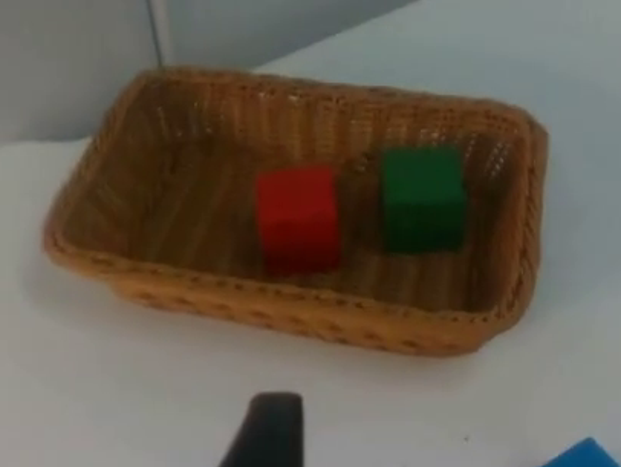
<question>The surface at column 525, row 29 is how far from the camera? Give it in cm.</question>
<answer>79.3 centimeters.</answer>
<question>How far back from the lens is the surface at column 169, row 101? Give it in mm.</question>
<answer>666 millimeters.</answer>
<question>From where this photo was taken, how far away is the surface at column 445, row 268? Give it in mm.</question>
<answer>605 millimeters.</answer>
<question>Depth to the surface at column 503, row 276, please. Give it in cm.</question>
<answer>54.1 centimeters.</answer>
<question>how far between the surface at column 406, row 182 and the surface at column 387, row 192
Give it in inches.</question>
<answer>0.5 inches.</answer>
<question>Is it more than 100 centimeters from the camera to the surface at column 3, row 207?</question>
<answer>No.</answer>
